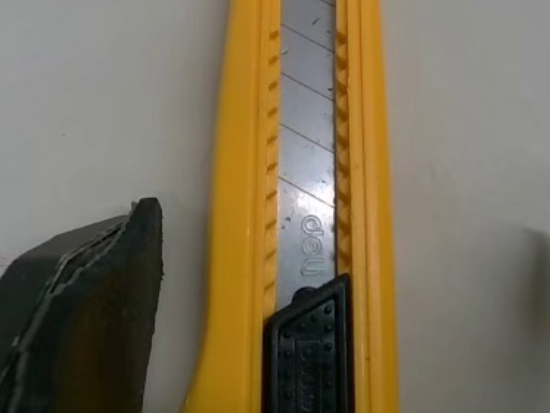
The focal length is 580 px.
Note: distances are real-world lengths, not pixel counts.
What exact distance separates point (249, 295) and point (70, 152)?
0.048 m

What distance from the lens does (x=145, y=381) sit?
9.1cm

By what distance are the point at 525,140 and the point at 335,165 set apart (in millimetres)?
43

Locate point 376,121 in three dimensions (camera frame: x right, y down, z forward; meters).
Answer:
(0.016, -0.014, 0.093)

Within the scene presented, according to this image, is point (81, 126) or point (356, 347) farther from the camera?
point (81, 126)

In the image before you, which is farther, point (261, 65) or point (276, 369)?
point (261, 65)

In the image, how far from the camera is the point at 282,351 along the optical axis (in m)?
0.078

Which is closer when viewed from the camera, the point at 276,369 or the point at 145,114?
the point at 276,369

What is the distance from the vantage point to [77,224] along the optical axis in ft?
0.343

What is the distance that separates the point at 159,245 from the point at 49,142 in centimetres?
3.1

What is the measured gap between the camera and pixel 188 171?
10.9 cm

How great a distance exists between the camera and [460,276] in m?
0.101

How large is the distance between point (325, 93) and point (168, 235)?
0.037 meters

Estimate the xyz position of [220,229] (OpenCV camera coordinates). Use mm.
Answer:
(-8, 3, 87)

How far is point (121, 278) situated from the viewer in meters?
0.078

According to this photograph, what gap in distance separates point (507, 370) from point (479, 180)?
3.5cm

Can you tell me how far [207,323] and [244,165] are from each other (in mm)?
24

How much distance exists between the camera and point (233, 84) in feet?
0.316

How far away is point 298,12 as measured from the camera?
0.103 meters

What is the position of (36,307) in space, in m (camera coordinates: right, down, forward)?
(-0.025, 0.011, 0.064)

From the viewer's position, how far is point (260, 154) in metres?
0.091
